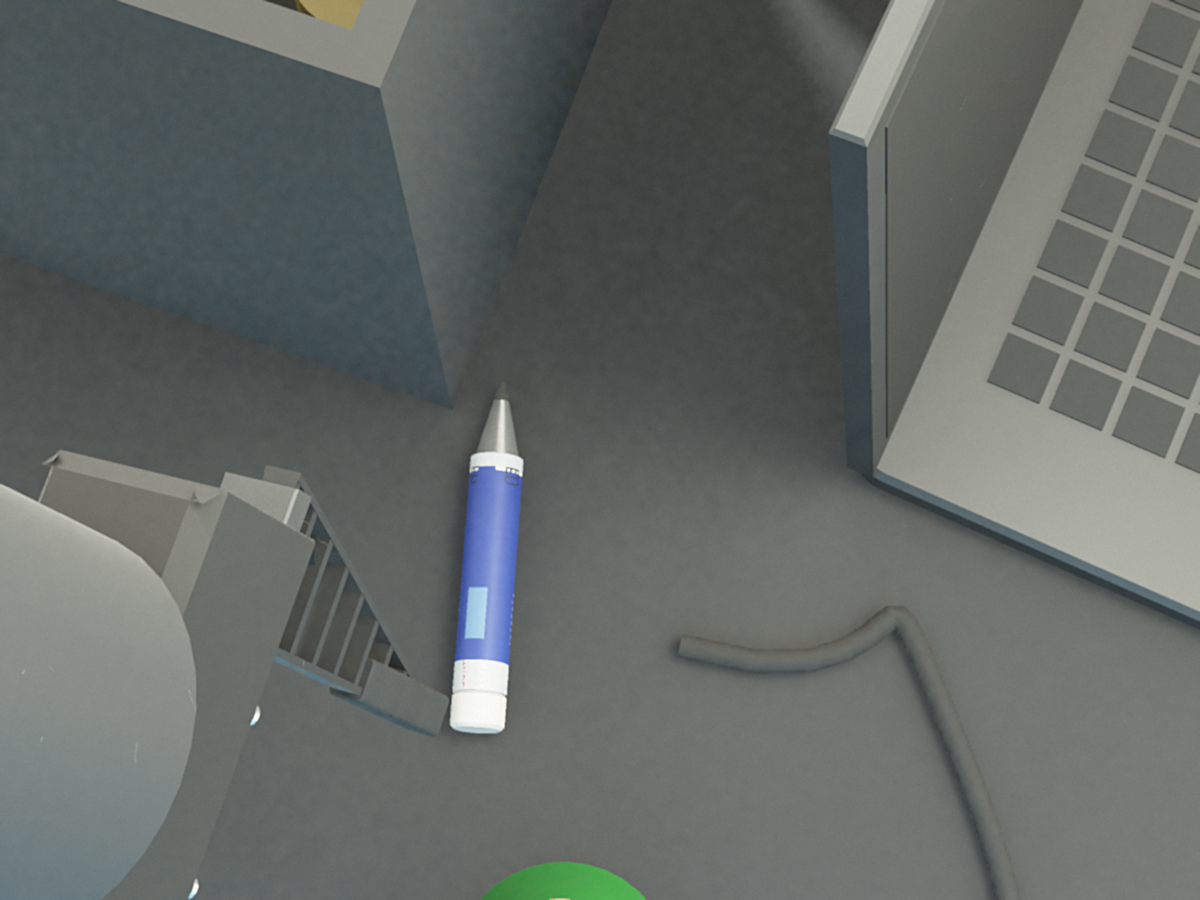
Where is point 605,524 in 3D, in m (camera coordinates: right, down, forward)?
(0.002, 0.021, 0.628)

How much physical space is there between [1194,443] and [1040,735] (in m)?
0.093

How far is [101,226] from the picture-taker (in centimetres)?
58.4

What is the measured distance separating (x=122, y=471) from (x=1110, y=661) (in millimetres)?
319

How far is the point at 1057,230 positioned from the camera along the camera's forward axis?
0.637 m

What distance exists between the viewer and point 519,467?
0.621 meters

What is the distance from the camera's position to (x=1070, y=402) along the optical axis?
0.624 m

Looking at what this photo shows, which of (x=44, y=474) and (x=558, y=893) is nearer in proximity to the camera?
(x=558, y=893)

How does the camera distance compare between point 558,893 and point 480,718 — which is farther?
point 480,718

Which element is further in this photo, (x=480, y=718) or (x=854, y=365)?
(x=480, y=718)

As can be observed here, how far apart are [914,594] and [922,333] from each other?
0.076 m

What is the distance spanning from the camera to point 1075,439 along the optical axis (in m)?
0.622

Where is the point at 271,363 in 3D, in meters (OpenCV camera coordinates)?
(-0.095, -0.025, 0.640)

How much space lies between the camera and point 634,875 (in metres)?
0.602

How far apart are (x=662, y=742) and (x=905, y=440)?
10.9cm

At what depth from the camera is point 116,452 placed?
633mm

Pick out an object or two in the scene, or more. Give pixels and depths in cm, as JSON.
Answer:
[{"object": "marker", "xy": [488, 576], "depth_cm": 60.8}]

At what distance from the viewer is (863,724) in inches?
24.12
